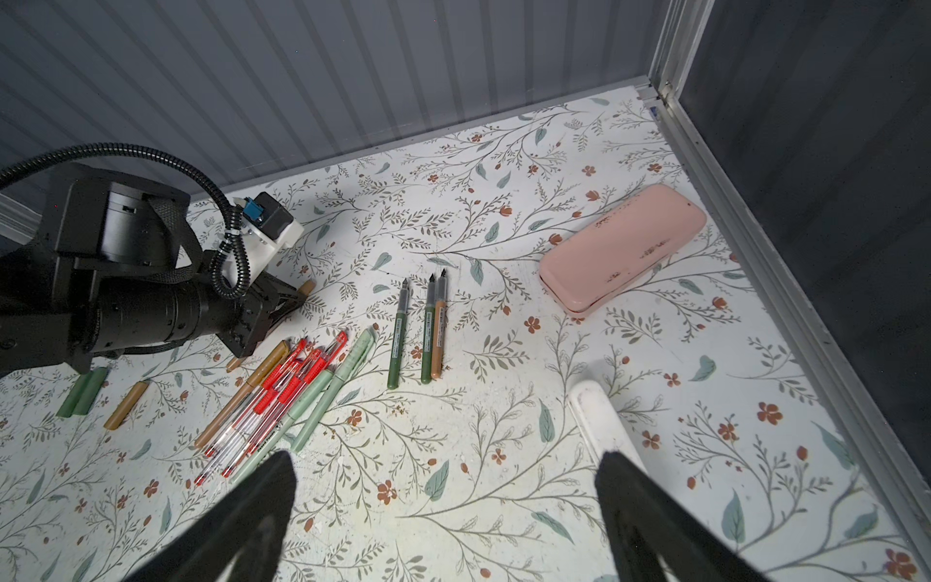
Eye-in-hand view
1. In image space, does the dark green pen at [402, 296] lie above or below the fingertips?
Above
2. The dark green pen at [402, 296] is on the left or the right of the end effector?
Left
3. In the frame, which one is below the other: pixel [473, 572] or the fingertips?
Pixel [473, 572]
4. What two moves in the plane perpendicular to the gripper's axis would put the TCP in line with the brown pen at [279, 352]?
Left 21.0 cm / down 15.5 cm
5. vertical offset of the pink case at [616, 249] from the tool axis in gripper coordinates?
Down 2.8 cm
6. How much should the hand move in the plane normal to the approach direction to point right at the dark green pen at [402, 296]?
Left 6.2 cm / down 9.8 cm
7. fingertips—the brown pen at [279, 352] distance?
Around 36.4 cm
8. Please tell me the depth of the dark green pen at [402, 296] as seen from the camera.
Around 39.2 cm
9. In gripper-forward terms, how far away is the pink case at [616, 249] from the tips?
Around 24.8 cm
